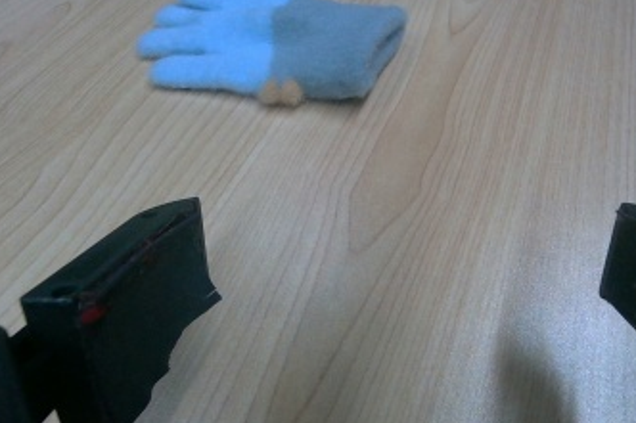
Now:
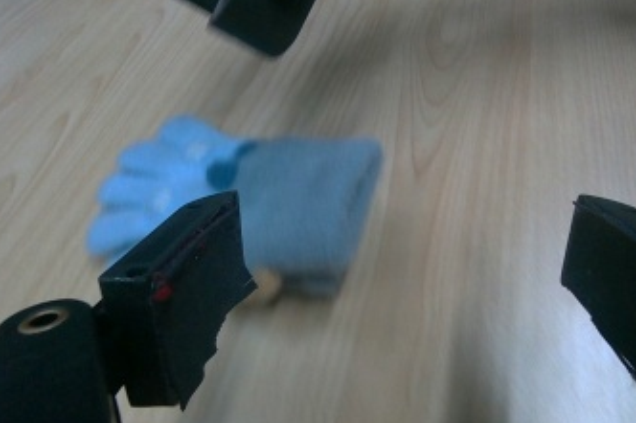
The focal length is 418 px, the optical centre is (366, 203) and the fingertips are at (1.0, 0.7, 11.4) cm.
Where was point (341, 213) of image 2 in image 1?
[371, 47]
